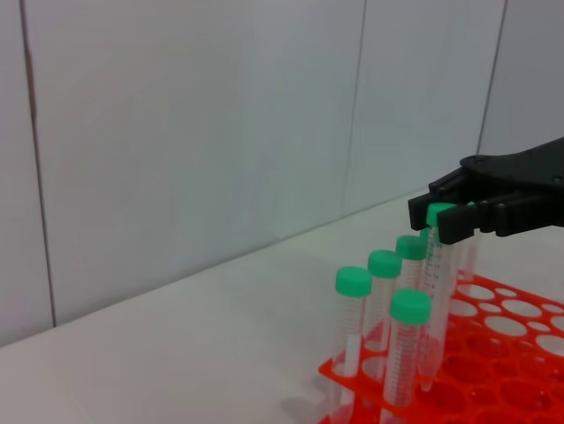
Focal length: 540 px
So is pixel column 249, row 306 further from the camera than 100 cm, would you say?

no

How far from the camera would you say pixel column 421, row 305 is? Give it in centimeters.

Estimated at 28.5 cm.

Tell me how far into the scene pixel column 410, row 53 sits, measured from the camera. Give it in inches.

I'd estimate 28.7 in.

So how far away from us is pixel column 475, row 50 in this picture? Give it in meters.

Close to 0.850 m.

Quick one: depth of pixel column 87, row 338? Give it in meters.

It's about 0.439 m away.

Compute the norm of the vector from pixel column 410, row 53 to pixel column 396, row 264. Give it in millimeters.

About 475 mm, straight-line.

